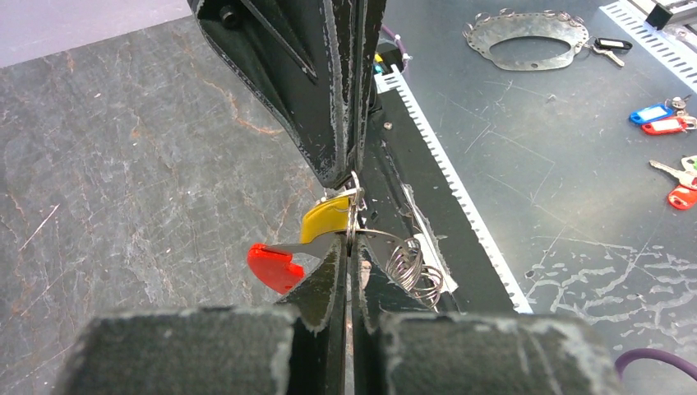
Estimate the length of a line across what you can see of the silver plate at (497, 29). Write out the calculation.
Actual size ≈ 17.0 cm
Edge pixels: (467, 41), (586, 41)
Size in the image = 586 - 467 = 119 px
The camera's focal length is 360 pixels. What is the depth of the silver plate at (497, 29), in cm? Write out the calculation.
Depth = focal length × actual size / size in the image = 360 × 17.0 / 119 = 51.4 cm
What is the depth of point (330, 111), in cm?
11.7
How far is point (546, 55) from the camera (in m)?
0.510
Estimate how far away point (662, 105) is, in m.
0.446
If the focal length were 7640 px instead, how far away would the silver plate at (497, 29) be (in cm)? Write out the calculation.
Depth = focal length × actual size / size in the image = 7640 × 17.0 / 119 = 1091.4 cm
